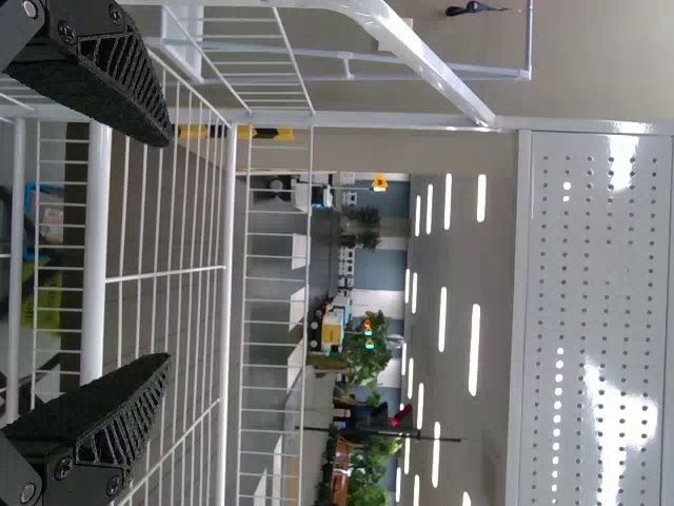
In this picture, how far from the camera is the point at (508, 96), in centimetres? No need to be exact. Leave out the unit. 146
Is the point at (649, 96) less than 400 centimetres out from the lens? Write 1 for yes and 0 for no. 1
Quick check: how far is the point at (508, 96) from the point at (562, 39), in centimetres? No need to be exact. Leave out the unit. 27
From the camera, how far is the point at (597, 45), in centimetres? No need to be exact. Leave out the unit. 142
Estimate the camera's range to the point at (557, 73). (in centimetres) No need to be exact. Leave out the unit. 144
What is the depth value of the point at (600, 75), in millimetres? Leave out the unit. 1421
